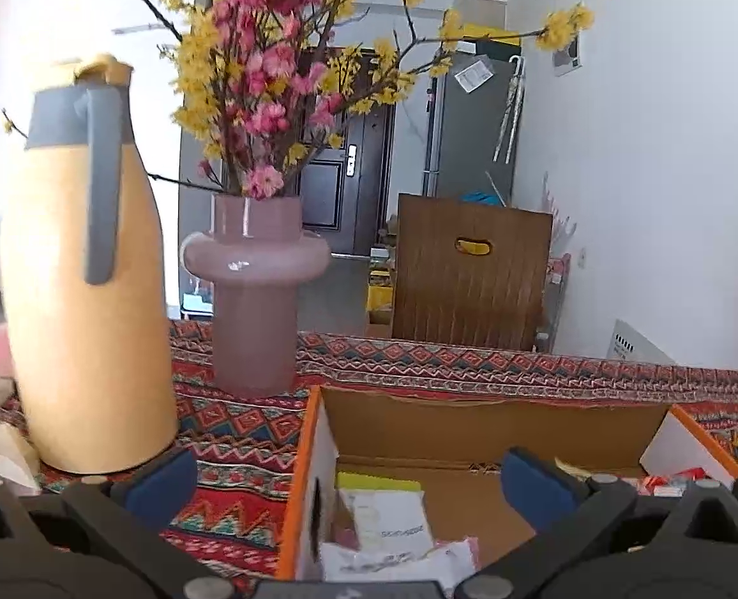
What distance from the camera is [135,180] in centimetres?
29.8

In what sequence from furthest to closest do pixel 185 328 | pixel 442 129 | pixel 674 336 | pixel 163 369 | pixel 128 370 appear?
pixel 442 129, pixel 674 336, pixel 185 328, pixel 163 369, pixel 128 370

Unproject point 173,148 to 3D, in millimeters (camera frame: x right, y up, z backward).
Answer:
(-1082, 864, -2425)

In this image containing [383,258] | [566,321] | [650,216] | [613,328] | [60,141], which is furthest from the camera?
[383,258]

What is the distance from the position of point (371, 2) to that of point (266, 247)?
169.47 inches

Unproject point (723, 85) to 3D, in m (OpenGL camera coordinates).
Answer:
(0.922, 0.574, -0.892)

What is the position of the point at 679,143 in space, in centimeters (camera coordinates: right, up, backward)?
(91.1, 47.2, -113.3)

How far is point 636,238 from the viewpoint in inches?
55.33

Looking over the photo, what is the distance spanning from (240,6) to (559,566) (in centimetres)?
32.5

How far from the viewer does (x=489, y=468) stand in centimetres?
37.0

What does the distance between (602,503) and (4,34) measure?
3759 mm

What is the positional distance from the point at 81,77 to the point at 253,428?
12.55 inches

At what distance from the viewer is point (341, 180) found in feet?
14.962

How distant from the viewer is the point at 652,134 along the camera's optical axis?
4.206ft

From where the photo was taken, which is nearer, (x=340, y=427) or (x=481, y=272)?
(x=340, y=427)

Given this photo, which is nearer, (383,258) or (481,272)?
(481,272)

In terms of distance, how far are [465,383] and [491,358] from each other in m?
0.089

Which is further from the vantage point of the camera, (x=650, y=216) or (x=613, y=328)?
(x=613, y=328)

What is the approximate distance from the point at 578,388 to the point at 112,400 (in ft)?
1.674

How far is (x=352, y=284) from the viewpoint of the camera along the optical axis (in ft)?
12.135

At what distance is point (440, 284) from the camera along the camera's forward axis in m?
1.160

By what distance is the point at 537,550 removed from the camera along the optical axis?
67 mm

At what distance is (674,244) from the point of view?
117.3cm
